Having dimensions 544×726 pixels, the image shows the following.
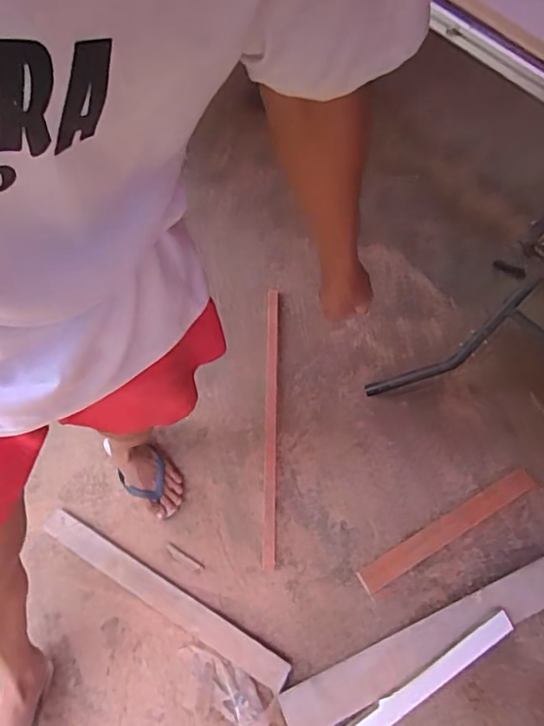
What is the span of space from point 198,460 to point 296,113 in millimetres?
988

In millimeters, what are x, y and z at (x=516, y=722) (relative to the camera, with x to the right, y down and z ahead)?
(492, 722, 1088)

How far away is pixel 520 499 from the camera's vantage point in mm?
1325

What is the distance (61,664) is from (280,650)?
437 millimetres

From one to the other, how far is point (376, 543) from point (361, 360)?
1.578ft

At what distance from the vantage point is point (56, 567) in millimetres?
1159

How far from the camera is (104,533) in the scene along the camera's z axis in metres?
1.199

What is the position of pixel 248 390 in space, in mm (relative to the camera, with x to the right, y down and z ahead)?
(-62, 71, 1409)

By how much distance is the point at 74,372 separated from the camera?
46.6 cm

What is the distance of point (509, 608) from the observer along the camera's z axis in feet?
3.912

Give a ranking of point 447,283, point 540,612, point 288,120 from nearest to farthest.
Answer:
point 288,120
point 540,612
point 447,283

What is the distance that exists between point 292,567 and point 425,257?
3.771 ft

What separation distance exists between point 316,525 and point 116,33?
1.157 m

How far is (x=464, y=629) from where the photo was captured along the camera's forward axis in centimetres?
116.7

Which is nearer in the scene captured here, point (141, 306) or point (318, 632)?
point (141, 306)

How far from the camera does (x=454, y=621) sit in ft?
3.730

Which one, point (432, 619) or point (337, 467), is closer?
point (432, 619)

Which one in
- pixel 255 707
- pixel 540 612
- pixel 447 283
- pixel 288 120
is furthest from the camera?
pixel 447 283

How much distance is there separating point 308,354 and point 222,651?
2.509 ft

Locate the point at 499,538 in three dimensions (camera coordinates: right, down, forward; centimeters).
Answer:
(54.4, 42.0, 129.4)

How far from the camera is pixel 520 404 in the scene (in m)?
1.498

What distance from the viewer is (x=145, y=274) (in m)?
0.459

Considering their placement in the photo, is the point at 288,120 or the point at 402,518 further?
the point at 402,518
